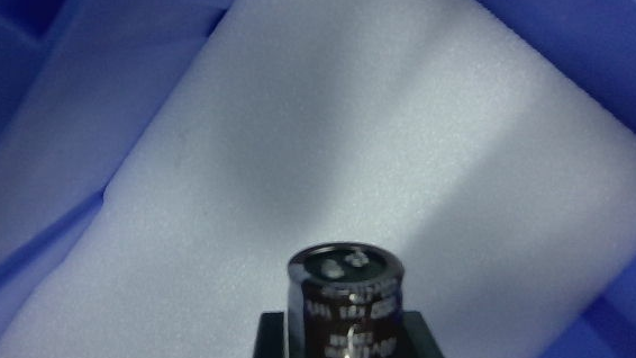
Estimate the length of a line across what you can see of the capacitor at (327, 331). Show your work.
True span ~ 2.9 cm
Edges: (287, 331), (398, 331)
Span in pixels = 398 - 287 = 111 px
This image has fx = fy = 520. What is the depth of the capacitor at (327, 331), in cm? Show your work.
Distance = focal length * true span / span in pixels = 520 * 2.9 / 111 = 13.6 cm
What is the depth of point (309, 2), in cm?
20.4
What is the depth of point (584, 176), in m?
0.219
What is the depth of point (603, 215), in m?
0.223
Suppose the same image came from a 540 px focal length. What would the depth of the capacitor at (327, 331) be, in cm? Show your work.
Distance = focal length * true span / span in pixels = 540 * 2.9 / 111 = 14.1 cm
